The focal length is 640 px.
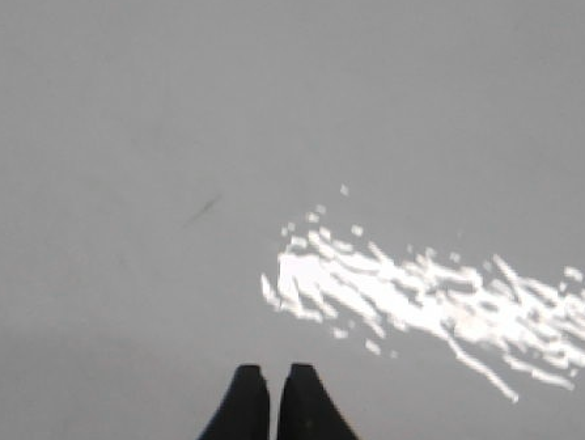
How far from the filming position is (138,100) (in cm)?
22.3

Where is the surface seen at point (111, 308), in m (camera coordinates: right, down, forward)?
(-0.055, 0.027, 0.197)

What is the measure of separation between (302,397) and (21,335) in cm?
12.2

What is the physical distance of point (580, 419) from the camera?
0.667ft

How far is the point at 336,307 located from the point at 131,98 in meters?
0.10

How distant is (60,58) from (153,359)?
109 millimetres

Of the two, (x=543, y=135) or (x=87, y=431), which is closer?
(x=87, y=431)

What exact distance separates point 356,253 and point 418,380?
45mm

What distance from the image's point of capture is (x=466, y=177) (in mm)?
230

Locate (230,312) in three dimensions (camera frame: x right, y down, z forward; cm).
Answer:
(-1.9, 2.9, 20.3)

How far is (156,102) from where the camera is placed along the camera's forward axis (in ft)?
0.73

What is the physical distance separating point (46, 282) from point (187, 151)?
2.46 inches

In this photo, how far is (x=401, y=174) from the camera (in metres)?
0.23

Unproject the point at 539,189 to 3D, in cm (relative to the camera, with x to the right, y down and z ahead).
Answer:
(8.7, -1.1, 23.1)

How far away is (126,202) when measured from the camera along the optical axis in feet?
0.69

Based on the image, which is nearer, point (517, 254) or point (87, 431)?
point (87, 431)

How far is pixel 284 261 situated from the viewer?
0.694ft

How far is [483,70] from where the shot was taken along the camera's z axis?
9.70 inches

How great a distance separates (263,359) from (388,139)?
0.09 meters

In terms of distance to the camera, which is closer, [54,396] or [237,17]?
[54,396]

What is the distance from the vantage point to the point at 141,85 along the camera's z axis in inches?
8.84
